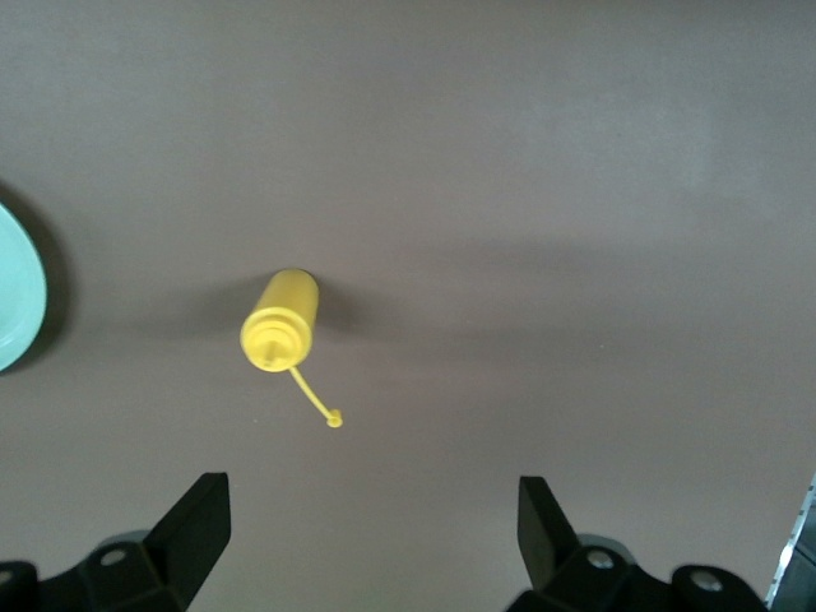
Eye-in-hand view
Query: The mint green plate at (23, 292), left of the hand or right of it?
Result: Left
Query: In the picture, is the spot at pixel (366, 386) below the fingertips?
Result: No
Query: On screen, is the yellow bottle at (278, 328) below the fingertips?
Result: No
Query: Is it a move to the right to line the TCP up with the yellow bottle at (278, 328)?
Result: No
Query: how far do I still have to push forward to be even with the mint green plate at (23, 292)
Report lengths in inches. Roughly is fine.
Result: 11 in
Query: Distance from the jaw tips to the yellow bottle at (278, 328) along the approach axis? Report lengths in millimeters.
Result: 177 mm
